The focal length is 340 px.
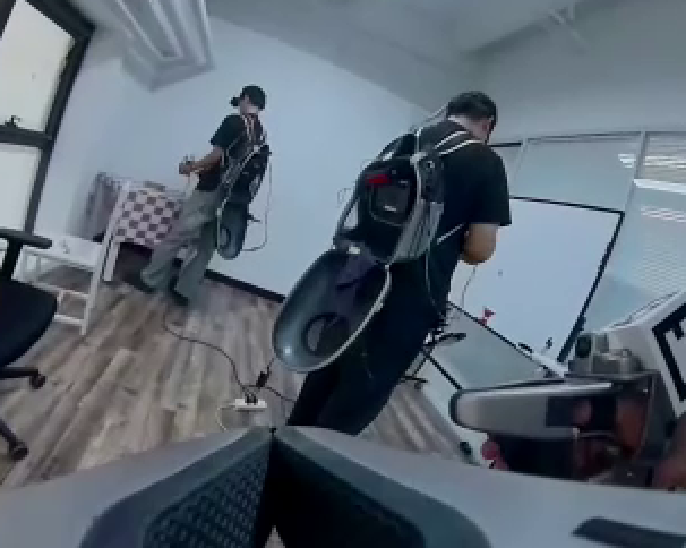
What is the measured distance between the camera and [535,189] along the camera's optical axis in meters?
2.62

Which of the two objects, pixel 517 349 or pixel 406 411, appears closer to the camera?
pixel 517 349

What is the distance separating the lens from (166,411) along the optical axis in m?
1.37

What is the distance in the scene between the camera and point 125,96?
2.19m

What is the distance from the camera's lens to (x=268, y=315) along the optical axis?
3077 millimetres

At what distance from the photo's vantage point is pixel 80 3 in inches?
50.42

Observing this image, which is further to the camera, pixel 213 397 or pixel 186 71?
pixel 186 71

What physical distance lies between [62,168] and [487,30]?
3.94 metres

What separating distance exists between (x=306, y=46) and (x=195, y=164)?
1779 millimetres

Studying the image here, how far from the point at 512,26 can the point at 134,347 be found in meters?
4.00

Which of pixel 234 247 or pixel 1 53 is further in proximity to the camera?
pixel 234 247

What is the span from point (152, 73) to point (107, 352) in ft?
8.38

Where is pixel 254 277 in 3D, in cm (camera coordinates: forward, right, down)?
(339.0, -89.2, 3.8)

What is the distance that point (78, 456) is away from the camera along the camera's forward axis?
895mm

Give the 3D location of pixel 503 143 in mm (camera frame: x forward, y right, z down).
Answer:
(3035, 1526, -1181)

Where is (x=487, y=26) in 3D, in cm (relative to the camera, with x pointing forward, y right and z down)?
(281.6, 148.3, -231.3)

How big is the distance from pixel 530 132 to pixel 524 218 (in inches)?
41.89

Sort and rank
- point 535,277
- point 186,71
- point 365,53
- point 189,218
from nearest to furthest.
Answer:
1. point 535,277
2. point 189,218
3. point 186,71
4. point 365,53

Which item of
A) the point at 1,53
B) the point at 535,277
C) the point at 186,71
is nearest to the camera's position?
the point at 1,53

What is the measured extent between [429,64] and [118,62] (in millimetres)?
2968

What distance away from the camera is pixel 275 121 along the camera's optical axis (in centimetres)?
302.5

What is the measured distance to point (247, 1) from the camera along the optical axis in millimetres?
2654

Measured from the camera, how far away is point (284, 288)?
11.518 feet
